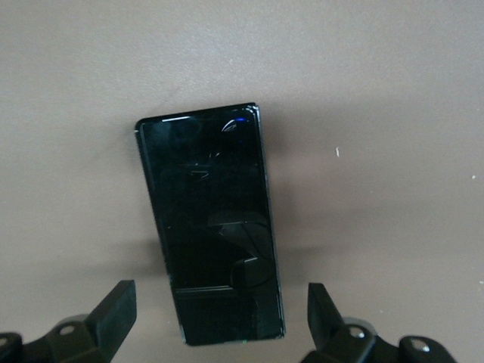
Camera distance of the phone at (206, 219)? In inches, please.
6.7 in, roughly.
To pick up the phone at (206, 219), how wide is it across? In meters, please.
Best guess: 0.066 m.
